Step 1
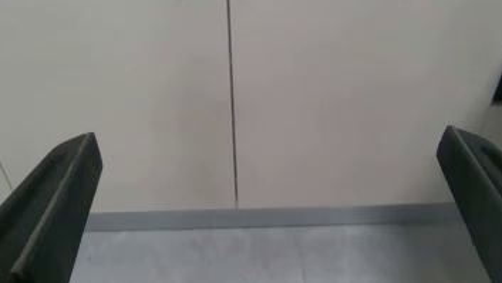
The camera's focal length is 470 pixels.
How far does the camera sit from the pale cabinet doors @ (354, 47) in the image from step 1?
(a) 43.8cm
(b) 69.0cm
(b)

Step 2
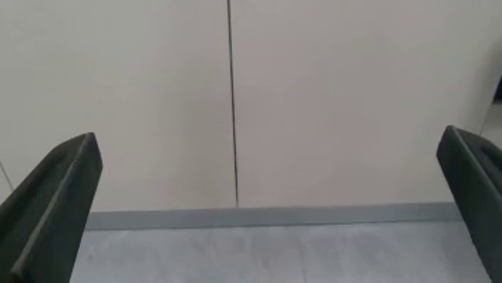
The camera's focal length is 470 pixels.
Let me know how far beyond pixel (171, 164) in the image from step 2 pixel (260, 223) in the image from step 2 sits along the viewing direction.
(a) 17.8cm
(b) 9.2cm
(a)

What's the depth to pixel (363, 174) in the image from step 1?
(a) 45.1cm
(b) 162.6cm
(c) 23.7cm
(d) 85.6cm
(d)

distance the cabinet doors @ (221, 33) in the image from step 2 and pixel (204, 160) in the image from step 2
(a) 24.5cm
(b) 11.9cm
(a)

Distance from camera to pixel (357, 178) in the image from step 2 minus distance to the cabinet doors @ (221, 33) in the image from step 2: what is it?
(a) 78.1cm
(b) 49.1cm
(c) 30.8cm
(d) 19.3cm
(d)

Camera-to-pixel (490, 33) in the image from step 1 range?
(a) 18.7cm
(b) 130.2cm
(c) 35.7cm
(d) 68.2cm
(d)

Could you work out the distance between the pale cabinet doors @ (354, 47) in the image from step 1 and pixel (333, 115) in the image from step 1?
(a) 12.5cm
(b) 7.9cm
(a)

